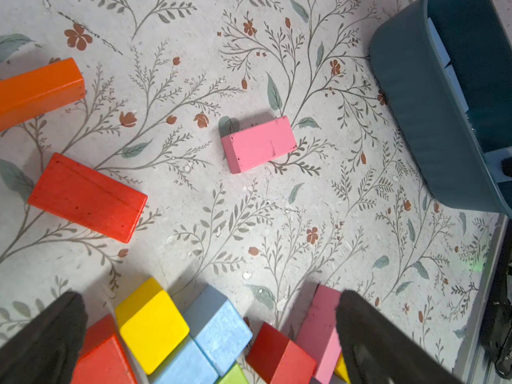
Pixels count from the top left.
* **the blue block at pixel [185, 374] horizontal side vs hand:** left
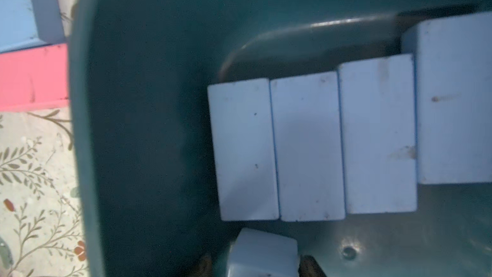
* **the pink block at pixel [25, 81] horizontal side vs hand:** left
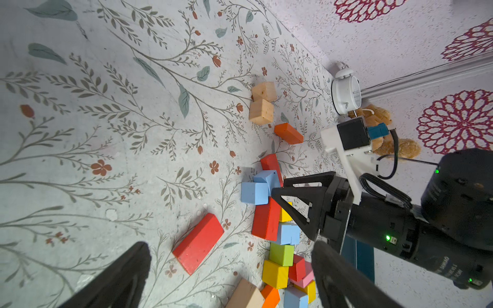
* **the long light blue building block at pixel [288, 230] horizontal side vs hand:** right
